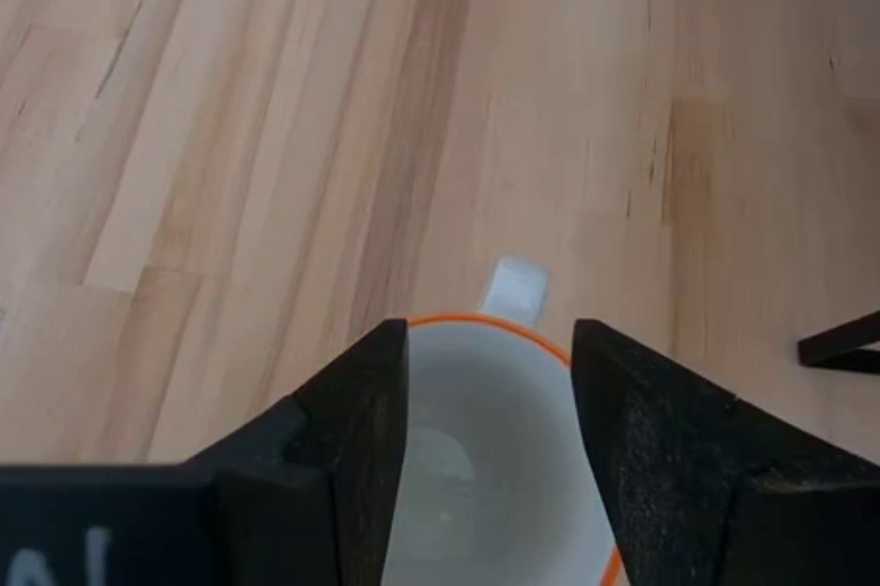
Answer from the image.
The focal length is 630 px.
1. Tell the distance of the fingers tips to the orange lip. In meters, please.
0.055 meters
